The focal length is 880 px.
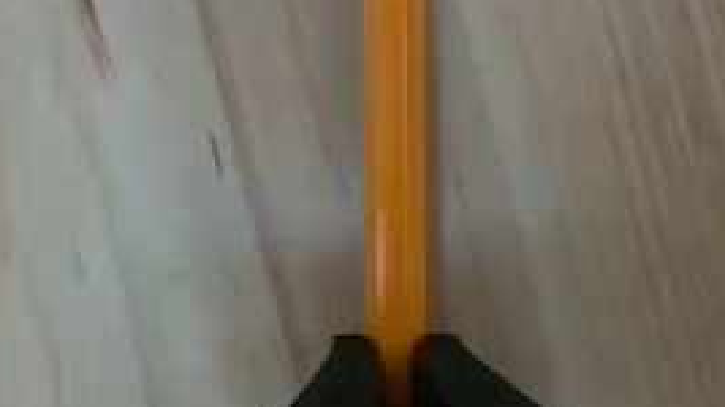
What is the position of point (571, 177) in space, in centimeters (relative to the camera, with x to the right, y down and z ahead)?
(2.5, -0.3, 10.7)

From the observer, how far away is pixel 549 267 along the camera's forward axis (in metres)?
0.108

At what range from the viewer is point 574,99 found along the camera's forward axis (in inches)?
4.18

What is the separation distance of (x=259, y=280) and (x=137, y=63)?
3.4cm

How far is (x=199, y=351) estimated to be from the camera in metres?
0.120

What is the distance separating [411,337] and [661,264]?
0.031 m

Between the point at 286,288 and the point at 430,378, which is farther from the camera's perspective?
the point at 286,288

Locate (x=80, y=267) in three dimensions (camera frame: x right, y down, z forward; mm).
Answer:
(-40, 9, 124)

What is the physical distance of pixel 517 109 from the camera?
0.108 m

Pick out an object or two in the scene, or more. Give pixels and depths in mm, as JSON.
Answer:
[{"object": "orange pencil", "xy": [392, 85], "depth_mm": 107}]

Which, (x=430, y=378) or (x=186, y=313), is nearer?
(x=430, y=378)

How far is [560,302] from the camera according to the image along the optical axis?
10.8 centimetres

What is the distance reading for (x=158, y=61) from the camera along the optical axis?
0.119m

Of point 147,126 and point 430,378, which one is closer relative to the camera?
point 430,378

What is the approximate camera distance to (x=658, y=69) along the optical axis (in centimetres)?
10.4

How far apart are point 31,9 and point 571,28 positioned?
7.5 centimetres

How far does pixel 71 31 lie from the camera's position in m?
0.123
